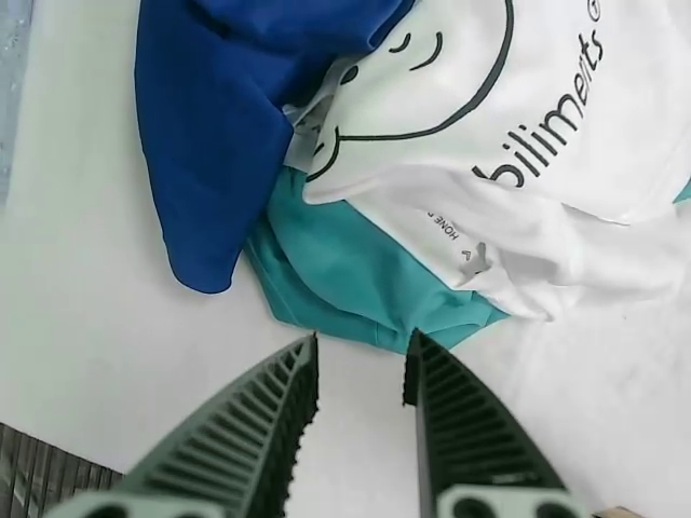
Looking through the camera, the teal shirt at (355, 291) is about 25 cm away.
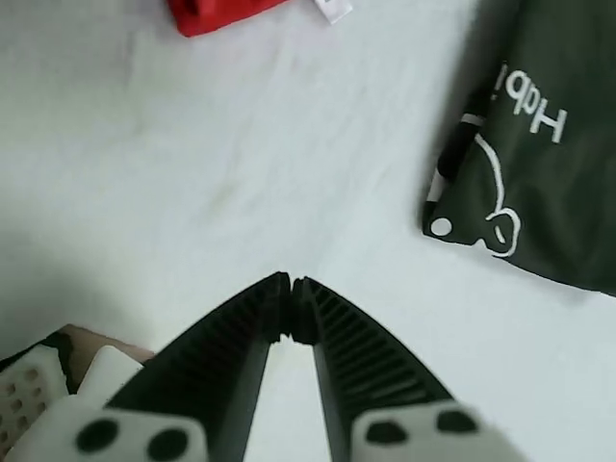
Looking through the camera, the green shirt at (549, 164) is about 23 cm away.
